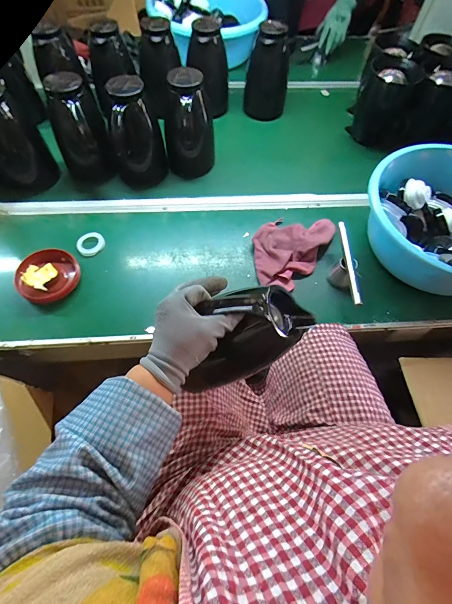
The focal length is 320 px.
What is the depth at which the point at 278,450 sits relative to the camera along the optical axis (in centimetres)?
30.7

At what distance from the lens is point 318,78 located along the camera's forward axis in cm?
117.0

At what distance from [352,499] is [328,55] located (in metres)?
1.33

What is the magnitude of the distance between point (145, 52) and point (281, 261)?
669 millimetres

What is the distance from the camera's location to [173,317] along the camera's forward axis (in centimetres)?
34.8

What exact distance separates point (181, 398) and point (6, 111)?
71.2cm

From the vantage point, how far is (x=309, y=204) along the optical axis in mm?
829

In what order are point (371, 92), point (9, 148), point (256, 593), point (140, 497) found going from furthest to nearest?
1. point (371, 92)
2. point (9, 148)
3. point (140, 497)
4. point (256, 593)

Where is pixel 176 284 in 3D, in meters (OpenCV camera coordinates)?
(-0.111, -0.039, 0.707)

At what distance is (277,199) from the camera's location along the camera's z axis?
84.2 centimetres

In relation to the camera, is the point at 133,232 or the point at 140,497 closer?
the point at 140,497

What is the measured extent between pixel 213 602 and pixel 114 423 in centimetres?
17.8

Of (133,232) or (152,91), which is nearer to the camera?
(133,232)

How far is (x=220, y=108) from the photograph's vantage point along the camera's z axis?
998mm

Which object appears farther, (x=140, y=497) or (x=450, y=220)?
(x=450, y=220)

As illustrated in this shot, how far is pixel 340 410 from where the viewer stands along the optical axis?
1.685 ft

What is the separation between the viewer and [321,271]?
0.71 m

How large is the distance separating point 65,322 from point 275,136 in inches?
33.75

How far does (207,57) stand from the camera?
34.41 inches

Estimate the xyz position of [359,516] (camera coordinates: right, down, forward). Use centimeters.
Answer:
(8.0, 12.8, 19.1)

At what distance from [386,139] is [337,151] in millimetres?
169

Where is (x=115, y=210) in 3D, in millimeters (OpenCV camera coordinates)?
(-269, -220, 774)

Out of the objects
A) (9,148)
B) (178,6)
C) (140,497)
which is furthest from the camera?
(178,6)
